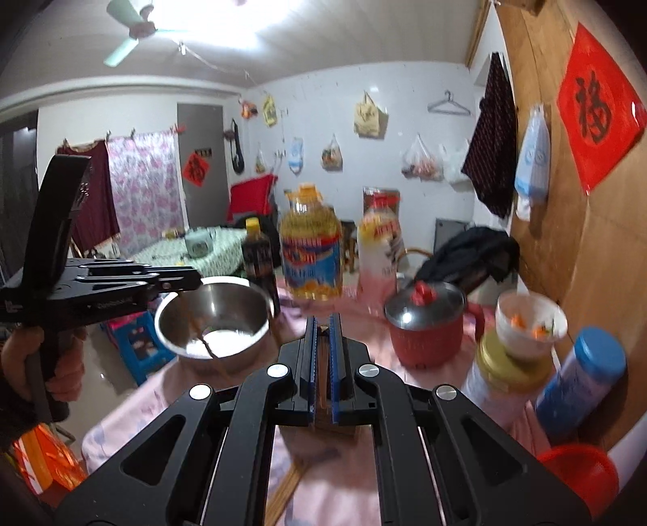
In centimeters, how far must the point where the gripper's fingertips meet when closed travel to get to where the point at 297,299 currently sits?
56.6

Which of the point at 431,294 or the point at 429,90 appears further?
the point at 429,90

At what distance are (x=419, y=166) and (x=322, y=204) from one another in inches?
75.97

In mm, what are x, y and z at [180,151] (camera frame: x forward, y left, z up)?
(2311, 1632, 1222)

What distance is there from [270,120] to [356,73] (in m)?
1.18

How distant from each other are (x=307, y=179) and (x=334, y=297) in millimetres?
2331

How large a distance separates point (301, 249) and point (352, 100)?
2290 mm

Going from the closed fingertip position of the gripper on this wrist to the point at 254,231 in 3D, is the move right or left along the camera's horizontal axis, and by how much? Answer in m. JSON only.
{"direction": "left", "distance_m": 0.172}

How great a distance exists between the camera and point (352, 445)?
0.32 metres

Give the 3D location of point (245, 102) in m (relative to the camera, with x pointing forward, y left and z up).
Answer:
(2.639, 1.016, 2.012)

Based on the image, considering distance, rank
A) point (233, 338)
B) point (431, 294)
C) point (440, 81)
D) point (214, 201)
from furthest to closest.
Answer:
point (214, 201) > point (440, 81) > point (233, 338) > point (431, 294)

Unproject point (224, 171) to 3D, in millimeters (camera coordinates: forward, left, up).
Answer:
(3022, 1345, 1177)

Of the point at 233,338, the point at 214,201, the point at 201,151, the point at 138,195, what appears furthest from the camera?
the point at 214,201

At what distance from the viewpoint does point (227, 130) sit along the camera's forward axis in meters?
2.84

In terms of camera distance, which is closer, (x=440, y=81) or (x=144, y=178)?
(x=440, y=81)

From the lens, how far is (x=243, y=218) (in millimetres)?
2655

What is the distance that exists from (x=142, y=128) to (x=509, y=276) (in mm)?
3132

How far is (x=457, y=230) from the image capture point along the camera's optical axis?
2245mm

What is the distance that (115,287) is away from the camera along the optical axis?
0.11m

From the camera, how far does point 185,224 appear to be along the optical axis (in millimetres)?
2556

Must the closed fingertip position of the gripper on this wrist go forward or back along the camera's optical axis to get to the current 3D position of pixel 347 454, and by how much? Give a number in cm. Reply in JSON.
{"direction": "forward", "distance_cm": 17.3}

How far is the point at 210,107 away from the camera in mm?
2515

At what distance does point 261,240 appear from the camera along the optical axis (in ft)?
1.96

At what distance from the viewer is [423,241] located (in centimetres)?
249.1

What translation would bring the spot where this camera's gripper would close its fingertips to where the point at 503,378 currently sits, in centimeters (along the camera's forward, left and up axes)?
(10.1, -22.8, -11.7)

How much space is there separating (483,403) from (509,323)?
133 mm

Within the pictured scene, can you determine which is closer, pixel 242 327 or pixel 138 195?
pixel 242 327
